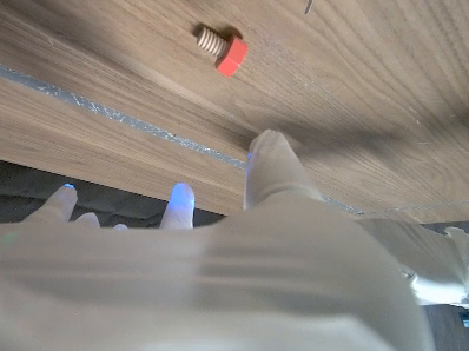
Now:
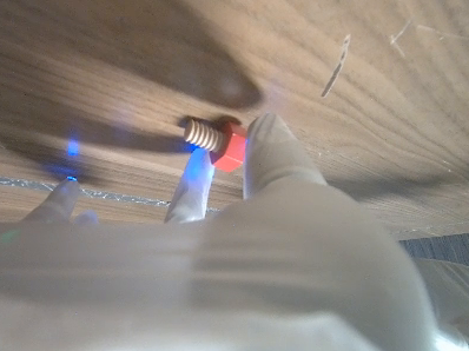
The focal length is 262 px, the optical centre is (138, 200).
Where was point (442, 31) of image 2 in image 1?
out of view
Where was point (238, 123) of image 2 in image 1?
[240, 35]
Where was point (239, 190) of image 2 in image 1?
[238, 125]
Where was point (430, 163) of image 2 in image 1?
[400, 109]
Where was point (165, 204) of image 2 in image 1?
[172, 138]
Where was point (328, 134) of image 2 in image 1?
[311, 60]
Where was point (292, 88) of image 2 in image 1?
[282, 2]
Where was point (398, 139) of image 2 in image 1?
[369, 73]
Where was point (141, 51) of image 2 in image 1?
out of view
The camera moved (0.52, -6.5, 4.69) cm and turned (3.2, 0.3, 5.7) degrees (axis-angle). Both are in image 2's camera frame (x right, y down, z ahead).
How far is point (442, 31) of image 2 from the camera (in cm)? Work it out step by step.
Match in image 1: out of view, so can't triangulate
Depth by eye ≈ 9.8 cm
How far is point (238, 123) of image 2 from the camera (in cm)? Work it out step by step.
Match in image 1: (240, 35)
Lens distortion: small, but non-square pixels can throw off triangulation
Depth by eye ≈ 14.7 cm
